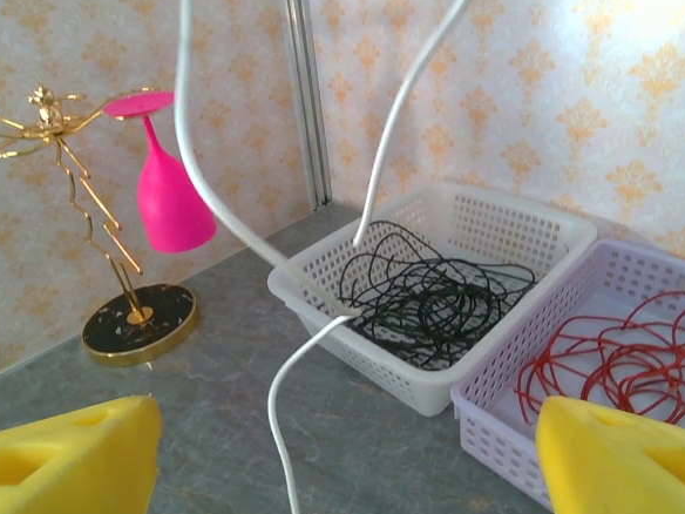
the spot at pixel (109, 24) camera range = 0.622 m
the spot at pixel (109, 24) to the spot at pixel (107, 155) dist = 0.181 m
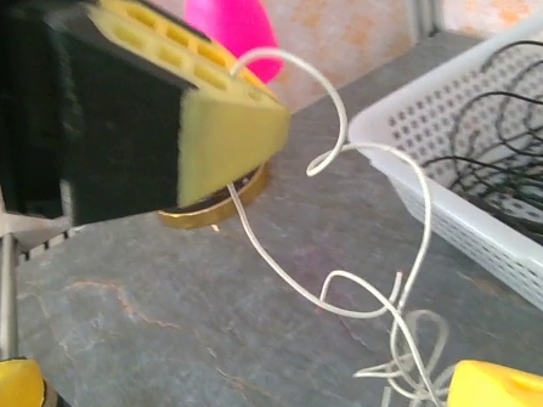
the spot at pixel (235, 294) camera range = 0.449 m
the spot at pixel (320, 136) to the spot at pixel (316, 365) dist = 0.323 m
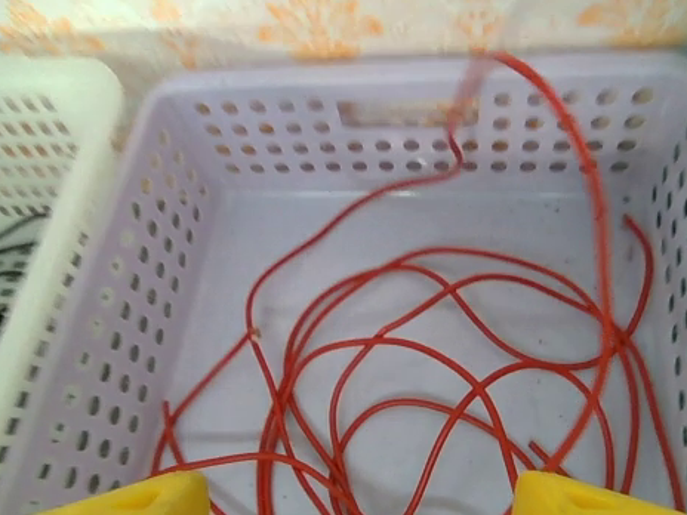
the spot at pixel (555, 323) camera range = 0.271 m
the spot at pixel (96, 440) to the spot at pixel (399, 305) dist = 0.150 m
